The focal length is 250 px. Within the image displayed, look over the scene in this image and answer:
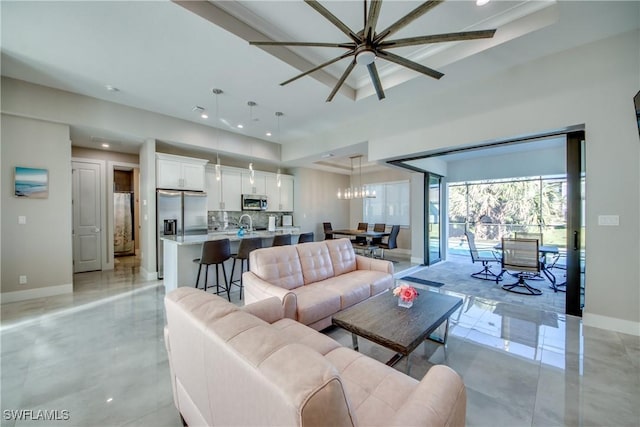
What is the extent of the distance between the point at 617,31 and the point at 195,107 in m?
5.78

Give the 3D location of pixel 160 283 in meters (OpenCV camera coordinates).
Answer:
(-3.00, 1.32, 4.70)

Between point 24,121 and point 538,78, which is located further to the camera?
point 24,121

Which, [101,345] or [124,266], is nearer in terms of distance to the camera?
[101,345]

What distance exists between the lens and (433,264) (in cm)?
647

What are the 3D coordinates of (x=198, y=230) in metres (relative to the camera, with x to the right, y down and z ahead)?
(-2.75, 0.39, 5.66)

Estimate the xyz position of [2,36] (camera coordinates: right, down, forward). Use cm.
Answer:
(-348, -194, 274)

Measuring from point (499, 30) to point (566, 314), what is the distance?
3627 millimetres

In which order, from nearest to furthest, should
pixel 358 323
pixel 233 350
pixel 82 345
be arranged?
pixel 233 350, pixel 358 323, pixel 82 345

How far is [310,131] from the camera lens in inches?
230

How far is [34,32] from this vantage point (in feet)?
8.74

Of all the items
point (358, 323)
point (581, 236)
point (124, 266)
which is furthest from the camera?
point (124, 266)

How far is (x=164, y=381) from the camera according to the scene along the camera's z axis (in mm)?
2037

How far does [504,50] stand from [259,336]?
13.0 ft

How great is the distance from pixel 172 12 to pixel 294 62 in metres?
1.41

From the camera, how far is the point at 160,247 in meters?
5.03

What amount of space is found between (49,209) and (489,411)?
6133 mm

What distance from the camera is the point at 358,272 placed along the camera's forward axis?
12.0 feet

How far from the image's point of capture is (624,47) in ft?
9.04

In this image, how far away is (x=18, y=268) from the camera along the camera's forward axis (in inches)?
149

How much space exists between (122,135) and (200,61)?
2.67 metres

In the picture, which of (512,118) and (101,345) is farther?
(512,118)

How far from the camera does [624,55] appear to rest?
2756 mm
